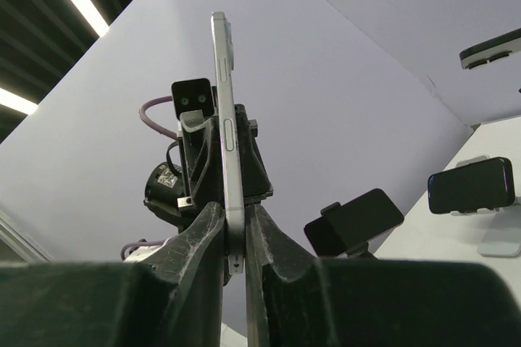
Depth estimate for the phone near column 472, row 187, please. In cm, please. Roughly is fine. It's roughly 49 centimeters from the lens.
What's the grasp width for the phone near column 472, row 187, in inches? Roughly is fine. About 3 inches across.
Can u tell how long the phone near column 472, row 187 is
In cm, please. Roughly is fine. I'd put the phone near column 472, row 187 at 14 centimeters.
